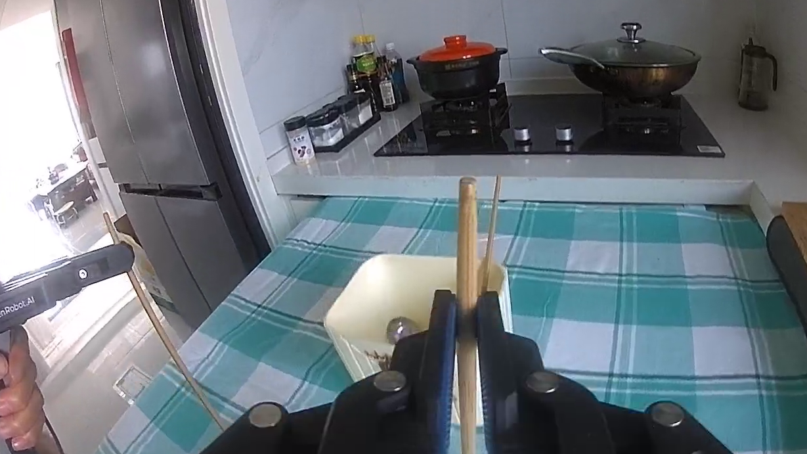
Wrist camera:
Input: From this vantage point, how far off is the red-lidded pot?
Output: I'd estimate 35.5in.
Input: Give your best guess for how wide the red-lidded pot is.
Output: I'd say 8.1in.
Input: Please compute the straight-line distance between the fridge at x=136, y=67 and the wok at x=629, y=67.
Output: Looks like 49.8in.
